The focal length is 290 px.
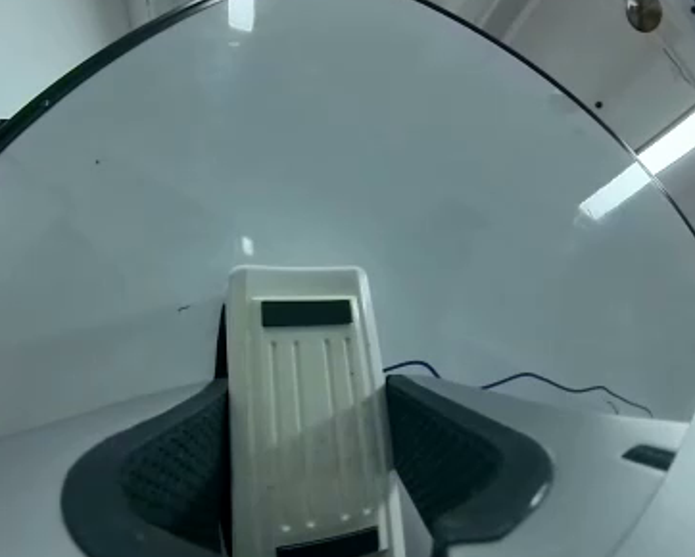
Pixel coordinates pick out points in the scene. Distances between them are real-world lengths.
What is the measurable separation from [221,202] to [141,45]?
177 millimetres

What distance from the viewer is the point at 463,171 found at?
0.193 meters

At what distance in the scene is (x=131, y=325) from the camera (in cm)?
10.2

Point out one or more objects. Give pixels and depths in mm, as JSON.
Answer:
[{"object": "eraser", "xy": [302, 429], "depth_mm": 89}]

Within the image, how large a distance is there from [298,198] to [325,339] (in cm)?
7.9

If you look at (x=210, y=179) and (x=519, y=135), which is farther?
(x=519, y=135)

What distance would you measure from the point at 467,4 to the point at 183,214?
7.641 ft

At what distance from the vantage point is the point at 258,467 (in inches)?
3.18

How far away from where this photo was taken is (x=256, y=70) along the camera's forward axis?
0.556 ft

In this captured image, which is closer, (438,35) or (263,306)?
(263,306)

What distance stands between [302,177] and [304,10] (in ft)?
0.749

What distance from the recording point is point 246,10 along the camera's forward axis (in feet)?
0.644

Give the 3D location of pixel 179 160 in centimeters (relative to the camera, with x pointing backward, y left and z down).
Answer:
(-13.1, 9.0, -6.3)

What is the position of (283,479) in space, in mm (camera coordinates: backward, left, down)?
(-82, 18, 64)

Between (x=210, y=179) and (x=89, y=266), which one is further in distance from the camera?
(x=210, y=179)

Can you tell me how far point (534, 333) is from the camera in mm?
166

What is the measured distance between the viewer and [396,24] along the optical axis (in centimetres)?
26.0

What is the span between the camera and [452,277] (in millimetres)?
159
